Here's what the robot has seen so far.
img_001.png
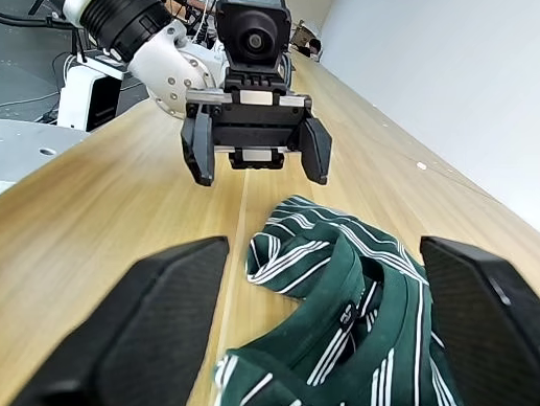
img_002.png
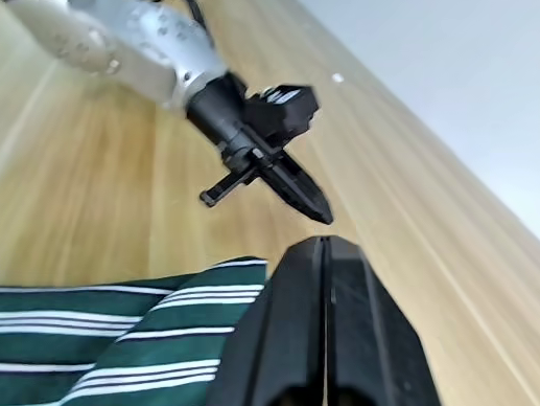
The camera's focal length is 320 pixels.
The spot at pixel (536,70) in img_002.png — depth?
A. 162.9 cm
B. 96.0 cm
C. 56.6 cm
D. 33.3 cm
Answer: C.
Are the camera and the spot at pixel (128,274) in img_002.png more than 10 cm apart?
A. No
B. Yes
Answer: B.
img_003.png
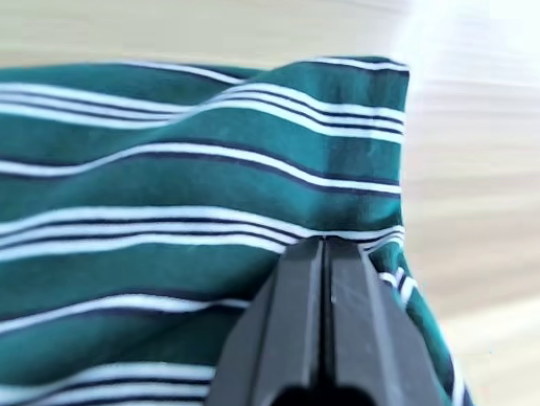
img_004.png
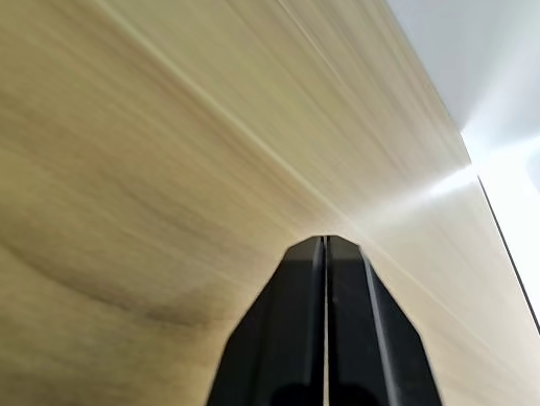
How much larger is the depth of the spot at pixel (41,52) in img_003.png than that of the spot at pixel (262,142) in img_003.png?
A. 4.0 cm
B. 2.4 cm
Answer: B.
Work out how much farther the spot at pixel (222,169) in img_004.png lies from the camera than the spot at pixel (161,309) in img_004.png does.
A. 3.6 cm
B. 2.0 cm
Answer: A.
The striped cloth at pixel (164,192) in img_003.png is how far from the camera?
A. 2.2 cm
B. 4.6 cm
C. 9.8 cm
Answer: C.
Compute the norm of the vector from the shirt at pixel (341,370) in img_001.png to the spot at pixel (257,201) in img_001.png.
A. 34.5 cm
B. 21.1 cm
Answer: B.
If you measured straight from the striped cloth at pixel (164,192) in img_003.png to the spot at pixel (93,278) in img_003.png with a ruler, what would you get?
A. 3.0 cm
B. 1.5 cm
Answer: A.
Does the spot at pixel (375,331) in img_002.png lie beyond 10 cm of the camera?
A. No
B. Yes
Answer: A.
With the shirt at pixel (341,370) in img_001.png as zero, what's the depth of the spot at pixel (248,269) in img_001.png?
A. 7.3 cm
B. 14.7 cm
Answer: A.
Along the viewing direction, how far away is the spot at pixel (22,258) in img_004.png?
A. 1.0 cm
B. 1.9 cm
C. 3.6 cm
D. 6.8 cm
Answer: D.
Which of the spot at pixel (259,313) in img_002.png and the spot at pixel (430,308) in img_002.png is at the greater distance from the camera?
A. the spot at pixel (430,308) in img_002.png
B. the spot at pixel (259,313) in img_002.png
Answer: A.
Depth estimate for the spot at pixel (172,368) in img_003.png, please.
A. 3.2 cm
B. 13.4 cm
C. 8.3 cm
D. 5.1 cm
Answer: C.
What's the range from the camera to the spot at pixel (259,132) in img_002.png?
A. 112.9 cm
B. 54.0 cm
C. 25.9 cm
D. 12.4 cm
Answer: C.
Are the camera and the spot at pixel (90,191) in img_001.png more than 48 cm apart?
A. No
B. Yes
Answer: A.
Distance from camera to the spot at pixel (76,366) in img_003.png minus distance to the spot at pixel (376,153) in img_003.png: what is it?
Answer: -2.9 cm
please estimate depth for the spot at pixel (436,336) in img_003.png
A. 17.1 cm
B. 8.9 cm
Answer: B.
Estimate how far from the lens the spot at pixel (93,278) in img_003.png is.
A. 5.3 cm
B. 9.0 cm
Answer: B.
